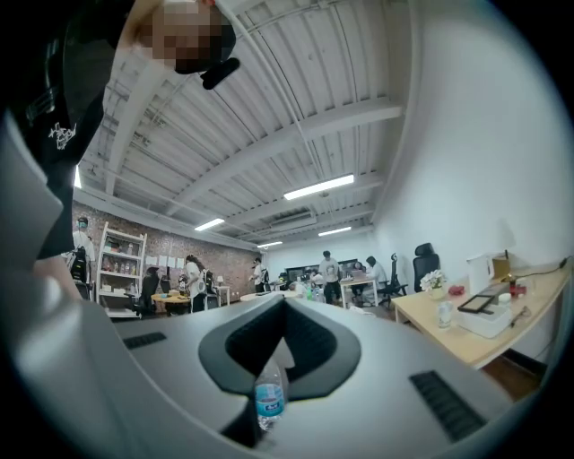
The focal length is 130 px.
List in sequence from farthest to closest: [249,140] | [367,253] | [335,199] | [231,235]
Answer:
[231,235] → [367,253] → [335,199] → [249,140]

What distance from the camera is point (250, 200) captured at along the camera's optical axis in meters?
3.565

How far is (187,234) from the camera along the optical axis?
391.8 centimetres

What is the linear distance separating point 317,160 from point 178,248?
15.156 ft

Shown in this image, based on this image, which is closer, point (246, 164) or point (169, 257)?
point (246, 164)

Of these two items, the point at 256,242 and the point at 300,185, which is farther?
the point at 256,242

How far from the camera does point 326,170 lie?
2695 mm

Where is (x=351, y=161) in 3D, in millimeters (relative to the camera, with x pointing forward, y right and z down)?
(2464, 1293, -1369)

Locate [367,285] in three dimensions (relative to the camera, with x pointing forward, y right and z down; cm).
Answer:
(322.1, 215.6, 154.9)

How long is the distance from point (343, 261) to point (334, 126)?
450.3cm

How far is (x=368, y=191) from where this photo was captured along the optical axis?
357.9cm

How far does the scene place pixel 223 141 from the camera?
1800 mm

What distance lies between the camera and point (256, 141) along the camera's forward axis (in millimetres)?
1883

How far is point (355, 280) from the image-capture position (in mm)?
2973

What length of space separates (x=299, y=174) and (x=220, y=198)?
208.7cm

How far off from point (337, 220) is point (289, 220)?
5.619 feet

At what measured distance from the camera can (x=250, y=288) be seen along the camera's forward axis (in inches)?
236.57
